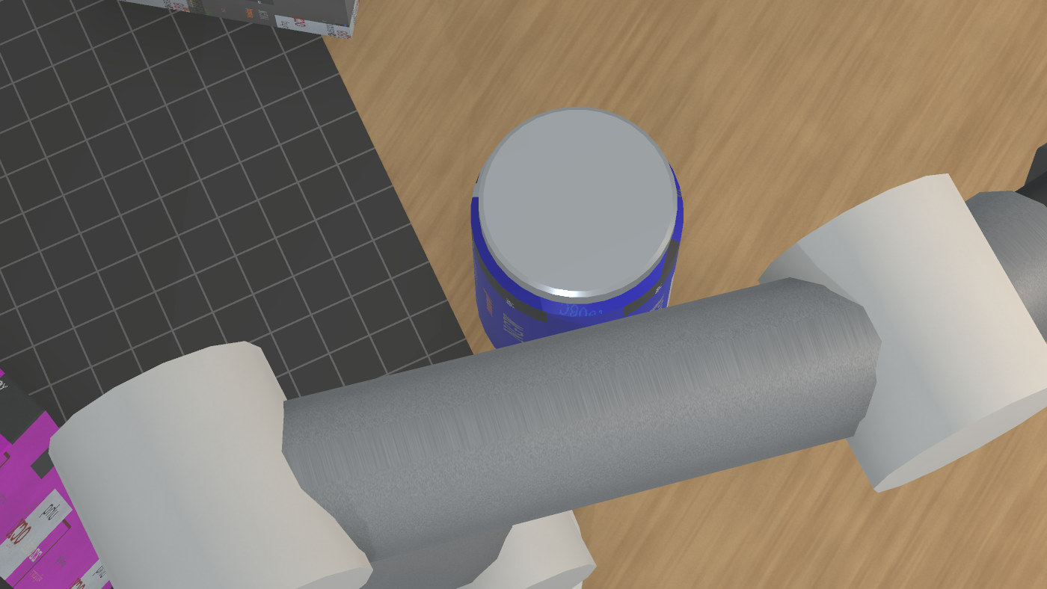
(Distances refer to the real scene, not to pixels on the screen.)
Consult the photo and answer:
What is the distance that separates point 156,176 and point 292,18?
96 mm

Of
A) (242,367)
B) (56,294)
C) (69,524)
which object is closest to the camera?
(242,367)

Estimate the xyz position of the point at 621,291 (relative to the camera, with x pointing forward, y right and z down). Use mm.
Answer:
(1183, 40, -1)

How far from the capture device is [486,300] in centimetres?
125.8

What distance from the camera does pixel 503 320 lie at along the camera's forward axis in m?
1.251

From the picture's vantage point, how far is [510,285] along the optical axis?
47.05 inches

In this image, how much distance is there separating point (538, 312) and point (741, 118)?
203 millimetres

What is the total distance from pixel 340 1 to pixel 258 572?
475 millimetres

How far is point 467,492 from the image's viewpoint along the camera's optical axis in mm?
930

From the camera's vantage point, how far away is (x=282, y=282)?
1335 mm

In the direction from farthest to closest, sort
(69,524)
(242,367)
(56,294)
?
(56,294) → (69,524) → (242,367)

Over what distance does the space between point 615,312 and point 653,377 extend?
0.256 meters

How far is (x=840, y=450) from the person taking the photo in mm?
1316

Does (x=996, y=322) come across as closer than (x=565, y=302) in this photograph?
Yes

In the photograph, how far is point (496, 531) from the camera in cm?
112.1

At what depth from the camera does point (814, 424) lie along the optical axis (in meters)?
0.965

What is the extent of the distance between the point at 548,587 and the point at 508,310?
0.429 feet

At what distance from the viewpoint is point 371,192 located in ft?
4.417

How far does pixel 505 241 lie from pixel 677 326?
233 mm

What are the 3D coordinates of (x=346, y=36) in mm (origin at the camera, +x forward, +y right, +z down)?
(1360, -83, -121)

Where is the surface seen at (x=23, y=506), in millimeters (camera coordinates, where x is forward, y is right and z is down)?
(1089, -187, 79)

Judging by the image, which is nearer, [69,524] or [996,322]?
[996,322]
